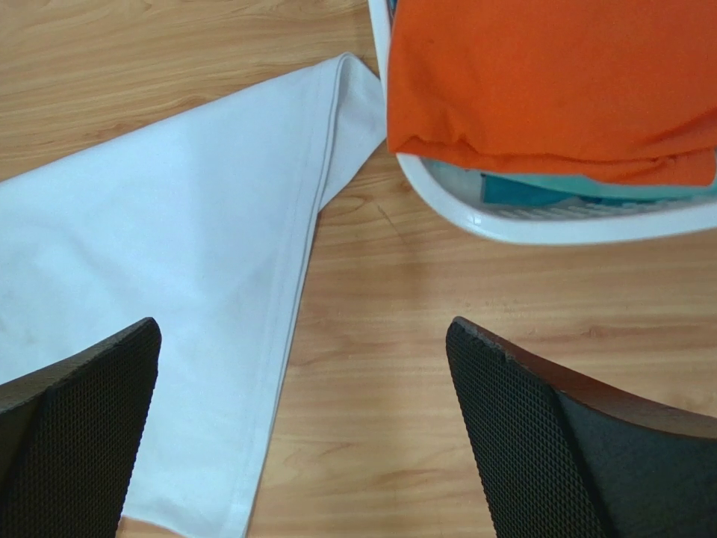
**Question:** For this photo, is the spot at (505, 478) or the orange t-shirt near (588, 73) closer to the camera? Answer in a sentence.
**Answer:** In this photo, of the spot at (505, 478) and the orange t-shirt near (588, 73), the one closer to the camera is the spot at (505, 478).

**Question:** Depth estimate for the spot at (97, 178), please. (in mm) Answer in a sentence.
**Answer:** The camera sees the spot at (97, 178) at a depth of 359 mm.

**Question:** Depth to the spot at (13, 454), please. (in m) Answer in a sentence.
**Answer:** In this image, the depth of the spot at (13, 454) is roughly 0.070 m.

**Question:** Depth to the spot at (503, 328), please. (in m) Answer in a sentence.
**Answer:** In this image, the depth of the spot at (503, 328) is roughly 0.343 m.

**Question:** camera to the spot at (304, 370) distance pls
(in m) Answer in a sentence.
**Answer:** Seen from the camera, the spot at (304, 370) lies at a depth of 0.352 m.

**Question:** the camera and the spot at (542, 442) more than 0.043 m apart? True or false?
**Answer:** true

